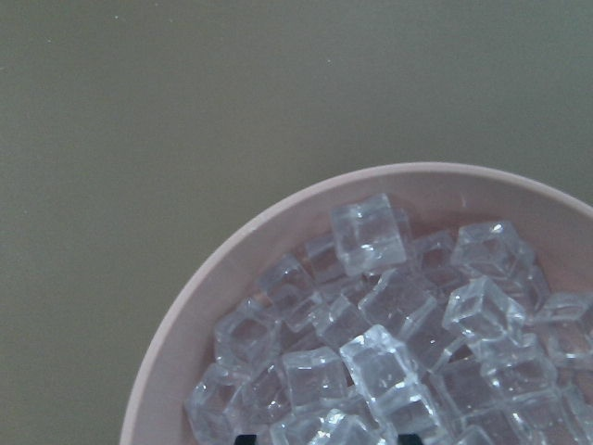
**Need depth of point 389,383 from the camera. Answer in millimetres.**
170 millimetres

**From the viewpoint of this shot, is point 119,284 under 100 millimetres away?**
No

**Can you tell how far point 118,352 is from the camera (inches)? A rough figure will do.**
9 inches

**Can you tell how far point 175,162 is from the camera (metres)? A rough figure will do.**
0.25 metres

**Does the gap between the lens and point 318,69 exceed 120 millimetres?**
Yes

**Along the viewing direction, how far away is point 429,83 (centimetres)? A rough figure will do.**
25 centimetres

